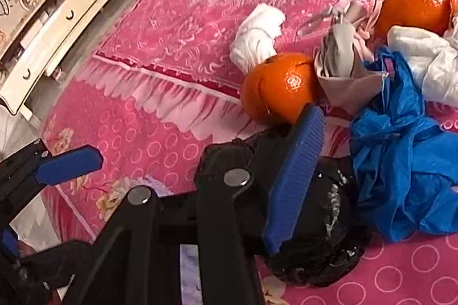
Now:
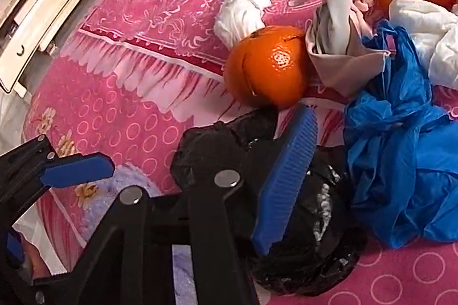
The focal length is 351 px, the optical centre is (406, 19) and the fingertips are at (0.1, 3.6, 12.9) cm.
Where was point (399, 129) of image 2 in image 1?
[397, 138]
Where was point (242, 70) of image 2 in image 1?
[258, 93]
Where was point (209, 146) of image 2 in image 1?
[228, 159]
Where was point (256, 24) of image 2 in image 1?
[268, 52]
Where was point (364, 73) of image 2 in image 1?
[367, 93]
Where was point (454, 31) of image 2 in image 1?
[444, 54]
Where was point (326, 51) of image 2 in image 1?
[333, 74]
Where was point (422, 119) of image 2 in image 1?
[415, 128]
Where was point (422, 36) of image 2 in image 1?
[416, 59]
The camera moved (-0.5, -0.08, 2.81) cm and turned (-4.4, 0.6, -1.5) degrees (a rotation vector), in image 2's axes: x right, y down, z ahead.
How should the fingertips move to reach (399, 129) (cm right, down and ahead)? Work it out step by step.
Match in image 1: (397, 138)
Lens distortion: too large to triangulate
Depth ≈ 14.5 cm
Right of the camera ≈ -0.3 cm
Down from the camera ≈ 4.7 cm
Offset = (right, down, depth) - fingertips = (-0.3, 4.7, 14.5) - (0.1, 3.6, 12.9) = (-0.4, 1.1, 1.6) cm
If I closed now, would that point be between the fingertips? maybe
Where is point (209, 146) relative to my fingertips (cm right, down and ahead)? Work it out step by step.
Match in image 1: (228, 159)
Lens distortion: large, but it mostly cancels out here
Corrected for the turn = (228, 159) rotated by (4.4, -0.6, 1.5) degrees = (225, 125)
Shift in y = 125 - 146 = -21 px
Pixels from centre = 125 - 19 = 106 px
Depth = (focal length * move down - pixels from centre * move ahead) / shift = (351 * (-0.08) - 106 * 2.81) / (-21) = (-28.08 - 297.86) / (-21) = -325.94 / (-21) = 15.5 cm
Right of the camera ≈ -10.4 cm
Down from the camera ≈ 6.7 cm
Offset = (right, down, depth) - fingertips = (-10.4, 6.7, 15.5) - (0.1, 3.6, 12.9) = (-10.5, 3.1, 2.6) cm
If I closed now, would that point be between the fingertips? no
